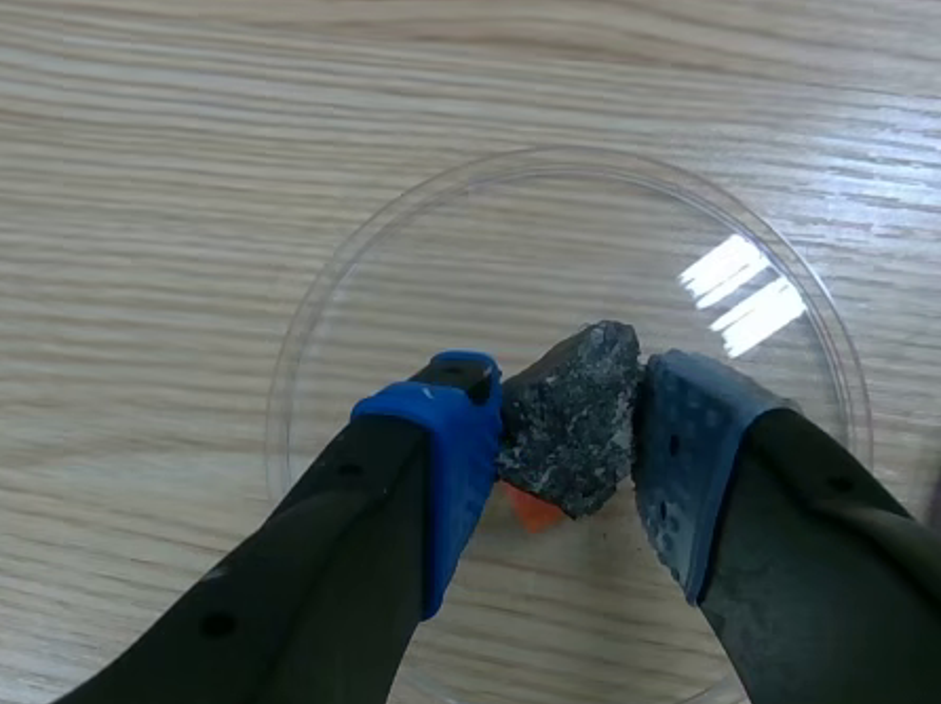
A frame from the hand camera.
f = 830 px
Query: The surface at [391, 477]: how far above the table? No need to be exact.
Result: 39 mm
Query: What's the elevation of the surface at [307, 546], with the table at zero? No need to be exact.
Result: 54 mm
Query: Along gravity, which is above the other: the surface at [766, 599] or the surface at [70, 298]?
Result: the surface at [766, 599]
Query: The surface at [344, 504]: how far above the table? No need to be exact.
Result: 46 mm
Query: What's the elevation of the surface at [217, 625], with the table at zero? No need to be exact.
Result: 64 mm
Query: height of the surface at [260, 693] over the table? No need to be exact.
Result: 71 mm
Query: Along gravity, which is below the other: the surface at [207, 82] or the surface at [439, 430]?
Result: the surface at [207, 82]
